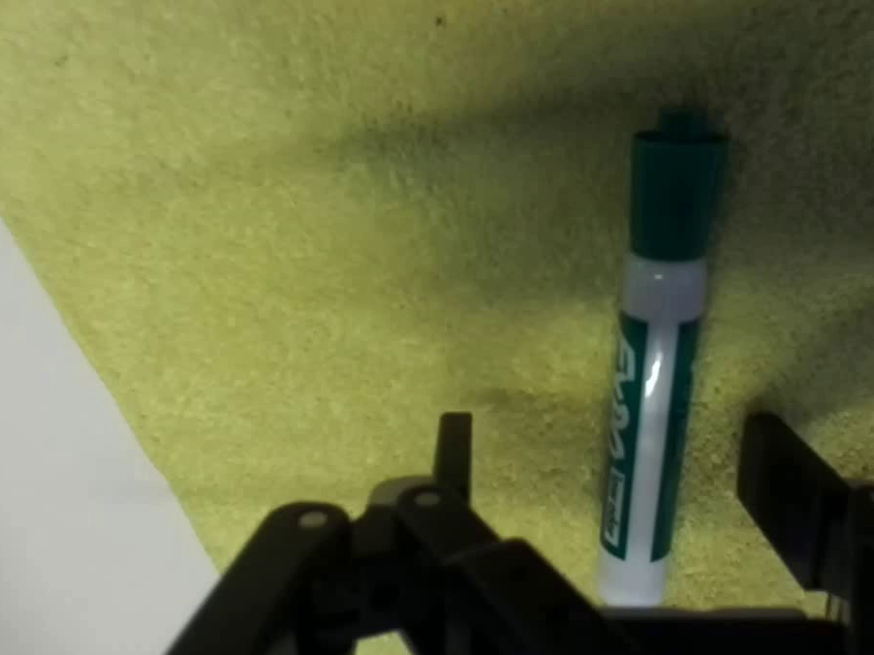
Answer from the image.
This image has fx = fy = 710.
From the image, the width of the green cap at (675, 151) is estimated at 17 millimetres.
